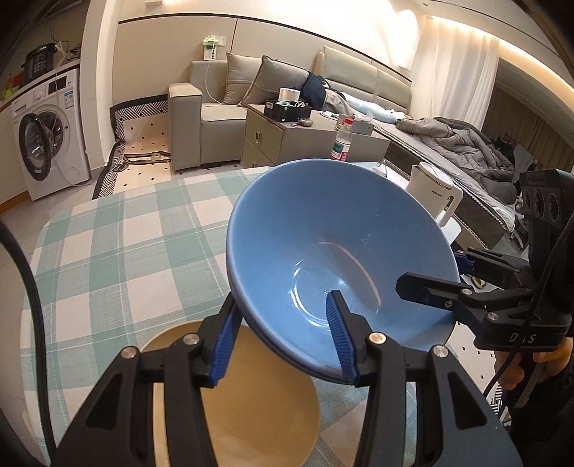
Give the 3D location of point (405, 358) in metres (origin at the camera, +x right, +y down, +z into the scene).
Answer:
(0.046, 0.048, 0.066)

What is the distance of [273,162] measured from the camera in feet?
3.006

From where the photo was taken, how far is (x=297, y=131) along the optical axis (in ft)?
2.645

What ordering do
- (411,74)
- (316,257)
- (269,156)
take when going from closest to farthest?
(316,257) → (269,156) → (411,74)

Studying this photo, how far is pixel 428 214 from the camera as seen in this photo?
0.160 metres

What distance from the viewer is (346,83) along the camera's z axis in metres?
1.988

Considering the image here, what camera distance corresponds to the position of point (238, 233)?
0.117 m

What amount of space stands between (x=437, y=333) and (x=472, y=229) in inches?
58.22

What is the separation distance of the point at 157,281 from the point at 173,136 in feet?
3.741

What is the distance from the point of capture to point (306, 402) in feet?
0.596

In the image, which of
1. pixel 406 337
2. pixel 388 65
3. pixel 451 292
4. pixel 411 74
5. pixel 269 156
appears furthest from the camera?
pixel 411 74

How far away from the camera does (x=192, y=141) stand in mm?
1179

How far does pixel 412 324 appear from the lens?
0.132m

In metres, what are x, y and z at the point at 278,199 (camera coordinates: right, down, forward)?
(-0.006, -0.024, 0.158)

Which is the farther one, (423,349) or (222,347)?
(423,349)

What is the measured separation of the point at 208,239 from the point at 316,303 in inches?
9.92

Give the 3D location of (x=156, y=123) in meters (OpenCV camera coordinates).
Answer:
(-1.152, -0.983, 1.524)

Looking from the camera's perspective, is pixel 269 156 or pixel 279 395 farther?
pixel 269 156

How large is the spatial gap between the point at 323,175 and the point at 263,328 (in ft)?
0.435

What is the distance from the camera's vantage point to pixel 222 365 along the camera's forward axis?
7.1 centimetres

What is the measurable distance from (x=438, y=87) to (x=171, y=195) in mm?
3611

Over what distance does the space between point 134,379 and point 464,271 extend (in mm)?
230
